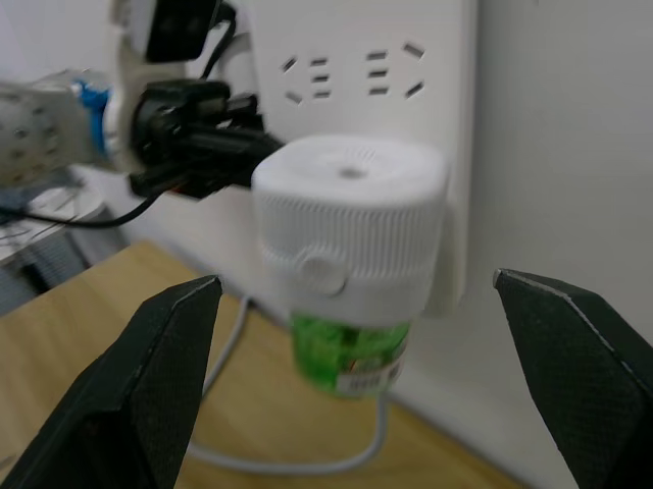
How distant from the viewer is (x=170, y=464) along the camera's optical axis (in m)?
0.07

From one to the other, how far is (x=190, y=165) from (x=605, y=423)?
20.1 centimetres

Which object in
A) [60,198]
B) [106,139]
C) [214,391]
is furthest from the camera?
[60,198]

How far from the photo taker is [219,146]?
0.643 ft

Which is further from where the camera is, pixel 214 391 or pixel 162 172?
pixel 214 391

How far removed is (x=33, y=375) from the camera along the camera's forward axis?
18.75 inches

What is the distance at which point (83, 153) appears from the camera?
9.97 inches

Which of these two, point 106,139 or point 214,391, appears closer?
point 106,139

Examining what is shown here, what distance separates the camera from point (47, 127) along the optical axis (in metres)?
0.24

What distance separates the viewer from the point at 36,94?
23.1 centimetres

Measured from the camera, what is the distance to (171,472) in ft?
0.23

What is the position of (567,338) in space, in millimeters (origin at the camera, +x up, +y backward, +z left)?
(-18, -74, -45)

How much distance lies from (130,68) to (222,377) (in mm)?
326

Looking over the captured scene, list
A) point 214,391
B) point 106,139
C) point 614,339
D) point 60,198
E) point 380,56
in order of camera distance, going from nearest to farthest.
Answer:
point 614,339 < point 380,56 < point 106,139 < point 214,391 < point 60,198

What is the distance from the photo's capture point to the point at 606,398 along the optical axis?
0.212 ft

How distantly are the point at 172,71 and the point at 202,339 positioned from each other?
194 millimetres

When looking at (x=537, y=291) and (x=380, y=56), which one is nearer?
(x=537, y=291)

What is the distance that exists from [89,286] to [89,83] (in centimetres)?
46.4

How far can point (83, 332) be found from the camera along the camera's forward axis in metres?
0.53

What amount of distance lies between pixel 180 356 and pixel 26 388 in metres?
0.53

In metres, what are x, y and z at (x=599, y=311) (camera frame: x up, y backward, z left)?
(-0.012, -0.073, -0.050)

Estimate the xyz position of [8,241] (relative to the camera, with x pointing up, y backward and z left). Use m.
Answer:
(0.006, -0.807, 0.653)

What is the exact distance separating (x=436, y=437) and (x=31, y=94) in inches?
15.35
